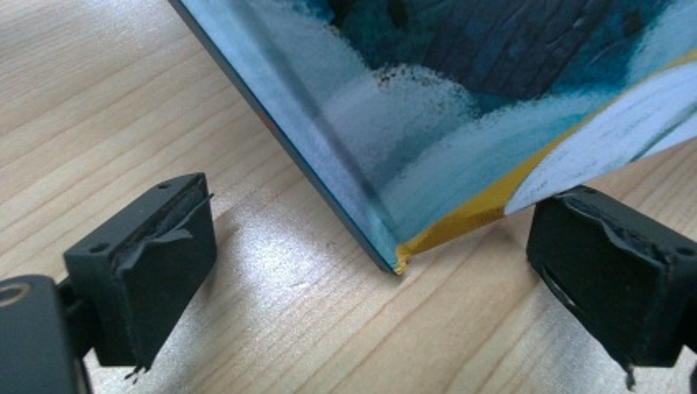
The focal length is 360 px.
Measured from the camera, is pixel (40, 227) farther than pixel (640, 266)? Yes.
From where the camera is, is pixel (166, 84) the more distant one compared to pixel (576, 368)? Yes.
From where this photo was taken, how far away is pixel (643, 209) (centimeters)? 10.5 cm.
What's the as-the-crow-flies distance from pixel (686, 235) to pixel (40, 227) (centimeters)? 18.4 cm.
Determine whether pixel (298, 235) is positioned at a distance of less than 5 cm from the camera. No.
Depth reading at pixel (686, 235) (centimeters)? 10.2 cm.
